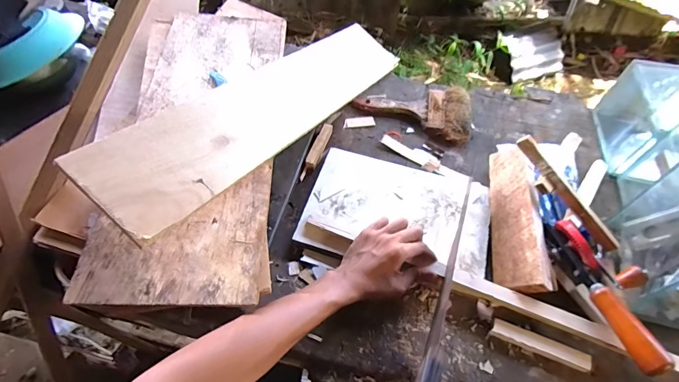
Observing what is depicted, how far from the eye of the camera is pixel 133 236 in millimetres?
370

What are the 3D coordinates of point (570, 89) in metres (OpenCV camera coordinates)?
(1.413, -0.622, 2.237)

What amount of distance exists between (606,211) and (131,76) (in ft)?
2.78

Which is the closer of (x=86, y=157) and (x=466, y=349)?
(x=86, y=157)

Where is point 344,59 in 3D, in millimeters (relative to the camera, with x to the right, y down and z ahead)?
(9, -251, 695)

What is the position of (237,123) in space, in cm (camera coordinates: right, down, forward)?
(-14.1, -9.4, 50.8)

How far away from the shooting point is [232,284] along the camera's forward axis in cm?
41.0

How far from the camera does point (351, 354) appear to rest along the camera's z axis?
476 mm

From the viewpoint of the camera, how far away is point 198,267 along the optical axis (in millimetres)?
420

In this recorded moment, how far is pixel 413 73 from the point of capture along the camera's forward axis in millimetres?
2145

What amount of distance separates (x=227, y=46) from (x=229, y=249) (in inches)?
15.69

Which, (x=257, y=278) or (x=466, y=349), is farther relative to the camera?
(x=466, y=349)

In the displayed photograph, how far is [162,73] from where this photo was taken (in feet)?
1.96

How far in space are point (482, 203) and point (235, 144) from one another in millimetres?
391

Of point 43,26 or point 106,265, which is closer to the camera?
point 106,265

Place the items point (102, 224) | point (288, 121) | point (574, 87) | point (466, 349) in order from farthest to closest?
point (574, 87) > point (288, 121) > point (466, 349) > point (102, 224)

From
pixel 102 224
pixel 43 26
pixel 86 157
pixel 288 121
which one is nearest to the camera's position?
pixel 86 157

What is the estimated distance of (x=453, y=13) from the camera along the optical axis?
7.581 feet

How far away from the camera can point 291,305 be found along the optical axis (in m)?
0.41

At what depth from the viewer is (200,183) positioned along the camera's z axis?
17.14 inches

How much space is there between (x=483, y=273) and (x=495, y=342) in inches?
3.56

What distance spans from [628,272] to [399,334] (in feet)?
1.02

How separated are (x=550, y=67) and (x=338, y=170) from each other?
2.10m
